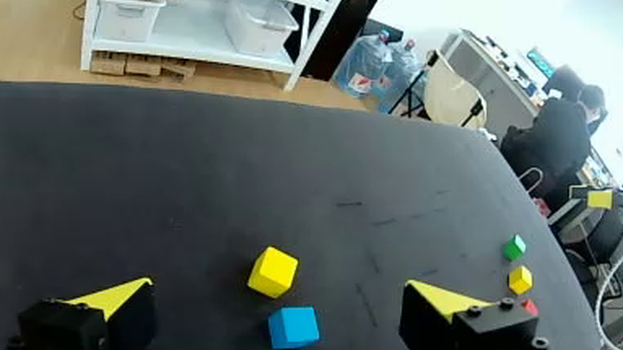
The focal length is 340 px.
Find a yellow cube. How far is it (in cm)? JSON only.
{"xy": [270, 279], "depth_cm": 27.2}
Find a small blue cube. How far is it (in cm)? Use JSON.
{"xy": [291, 324], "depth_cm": 25.1}
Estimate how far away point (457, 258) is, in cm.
43.7
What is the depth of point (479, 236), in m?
0.496
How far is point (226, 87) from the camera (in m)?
1.718
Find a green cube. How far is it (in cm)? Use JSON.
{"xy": [516, 246], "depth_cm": 47.6}
